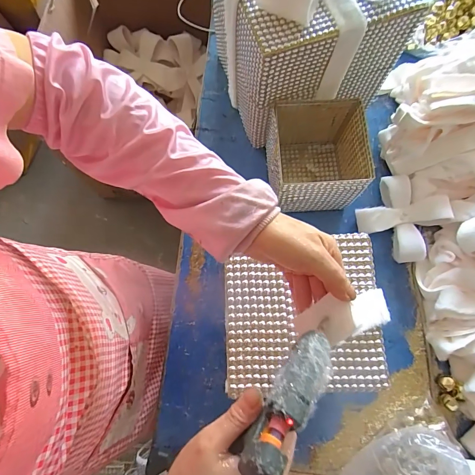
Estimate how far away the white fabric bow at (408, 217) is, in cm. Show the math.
Endpoints: (356, 209), (421, 260)
True size ≈ 16.6 cm
Size in pixels = √((421 − 356)² + (260 − 209)²) = 83 px
Focal length ≈ 330 px
Depth = focal length × true size / size in pixels = 330 × 16.6 / 83 = 66.0 cm
